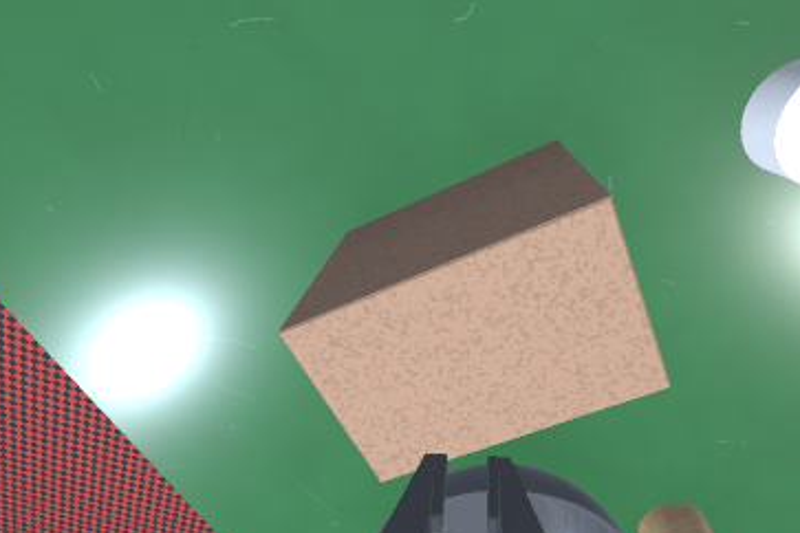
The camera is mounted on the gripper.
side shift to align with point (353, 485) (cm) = 7.3 to the left
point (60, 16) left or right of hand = left
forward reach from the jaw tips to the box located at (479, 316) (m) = 0.049
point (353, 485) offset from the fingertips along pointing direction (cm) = 14.6
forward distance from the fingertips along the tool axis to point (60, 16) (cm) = 14.5
